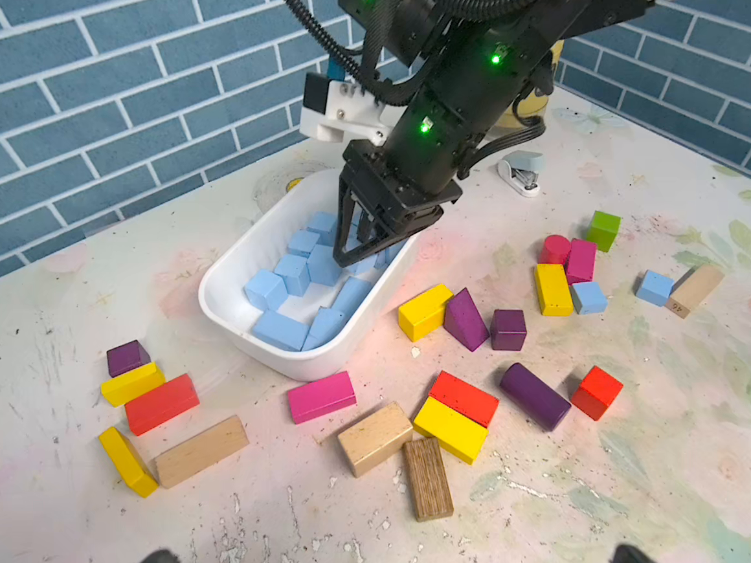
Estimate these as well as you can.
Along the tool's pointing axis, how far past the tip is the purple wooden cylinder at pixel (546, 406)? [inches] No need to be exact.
roughly 9 inches

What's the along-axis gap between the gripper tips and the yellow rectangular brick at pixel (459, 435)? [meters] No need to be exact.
roughly 0.22 meters

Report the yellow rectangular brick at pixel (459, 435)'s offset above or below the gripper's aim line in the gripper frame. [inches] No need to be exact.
7 inches down

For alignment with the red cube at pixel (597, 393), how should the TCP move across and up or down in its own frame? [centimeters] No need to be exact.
18 centimeters right, then 15 centimeters down

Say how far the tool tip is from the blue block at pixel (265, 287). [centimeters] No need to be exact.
roughly 39 centimeters

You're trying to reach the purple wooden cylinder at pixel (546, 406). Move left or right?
right

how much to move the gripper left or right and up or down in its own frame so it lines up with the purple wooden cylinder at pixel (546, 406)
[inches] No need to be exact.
5 inches right, then 6 inches down

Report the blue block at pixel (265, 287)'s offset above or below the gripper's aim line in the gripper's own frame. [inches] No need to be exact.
4 inches down

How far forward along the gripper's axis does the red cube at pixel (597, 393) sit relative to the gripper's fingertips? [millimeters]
roughly 247 millimeters

